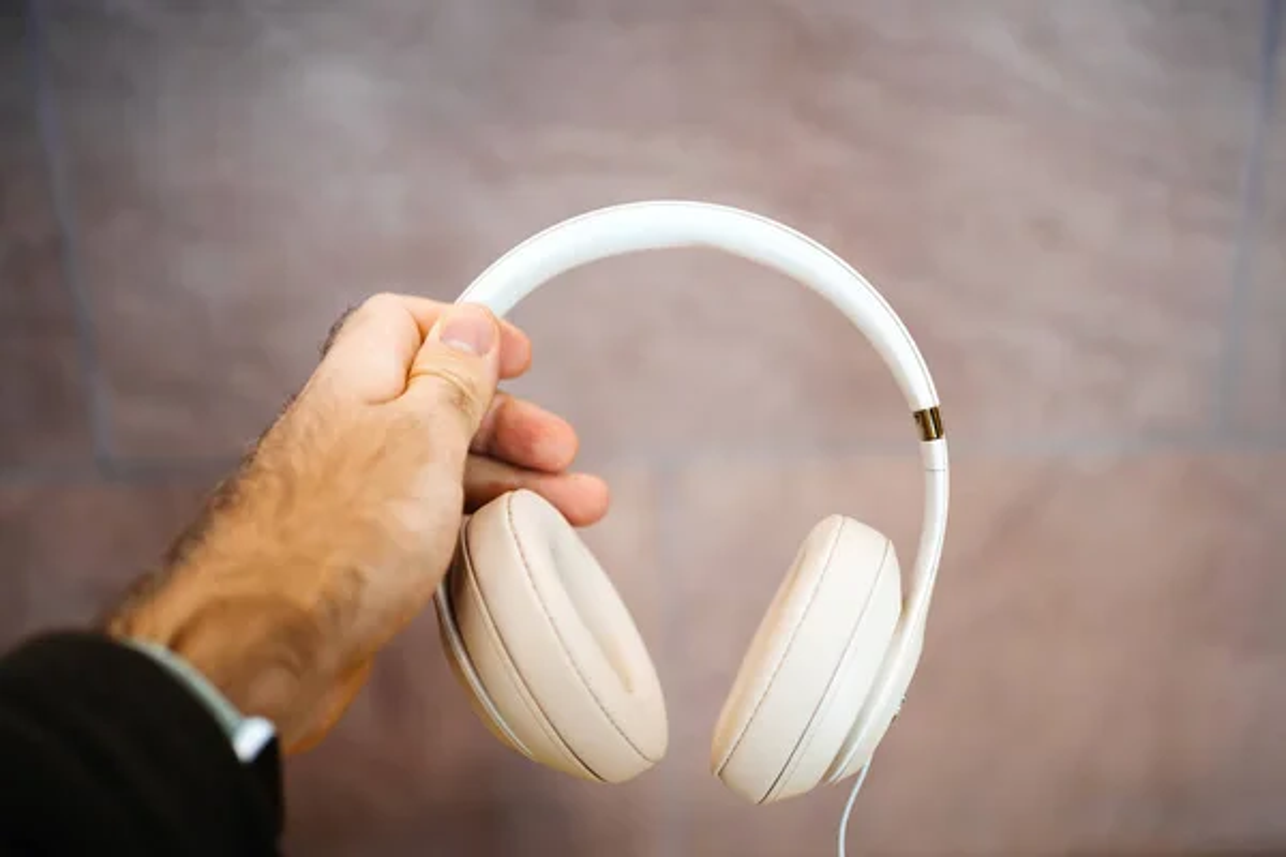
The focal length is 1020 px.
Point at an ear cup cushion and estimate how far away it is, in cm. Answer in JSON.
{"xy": [556, 643], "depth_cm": 30.0}
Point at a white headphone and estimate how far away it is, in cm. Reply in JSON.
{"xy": [584, 626], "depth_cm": 31.5}
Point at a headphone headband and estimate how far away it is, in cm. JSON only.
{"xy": [796, 266], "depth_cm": 32.7}
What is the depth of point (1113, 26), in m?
0.438
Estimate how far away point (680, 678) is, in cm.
48.8
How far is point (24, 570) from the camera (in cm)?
47.6
